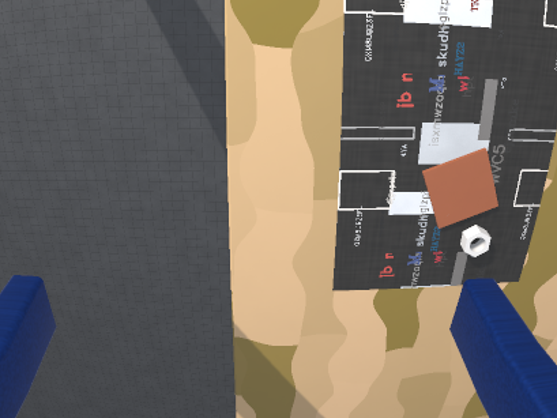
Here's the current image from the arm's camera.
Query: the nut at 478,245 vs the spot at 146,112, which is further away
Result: spot at 146,112
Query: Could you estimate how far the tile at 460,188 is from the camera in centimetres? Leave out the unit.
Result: 44.5
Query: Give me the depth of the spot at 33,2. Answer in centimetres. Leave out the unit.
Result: 108.7
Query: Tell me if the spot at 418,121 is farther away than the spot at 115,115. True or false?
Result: false
